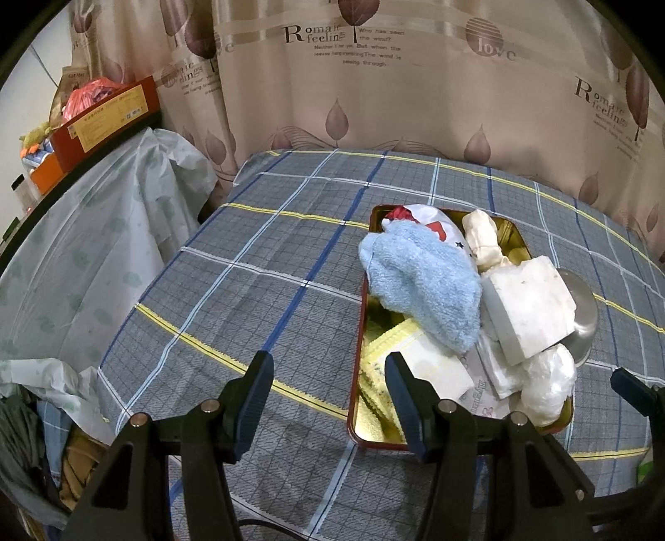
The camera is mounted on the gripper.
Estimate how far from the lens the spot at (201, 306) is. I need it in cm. About 26.4 centimetres from the camera.
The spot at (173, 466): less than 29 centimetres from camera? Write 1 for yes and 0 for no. 1
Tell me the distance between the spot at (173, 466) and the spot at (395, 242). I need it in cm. Roughly 27.2 centimetres in a straight line.
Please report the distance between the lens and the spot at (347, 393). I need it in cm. The spot at (347, 393) sits about 19.5 centimetres away.
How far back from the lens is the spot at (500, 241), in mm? 254 millimetres, roughly.
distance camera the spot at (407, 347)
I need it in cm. 17.2 centimetres or so.
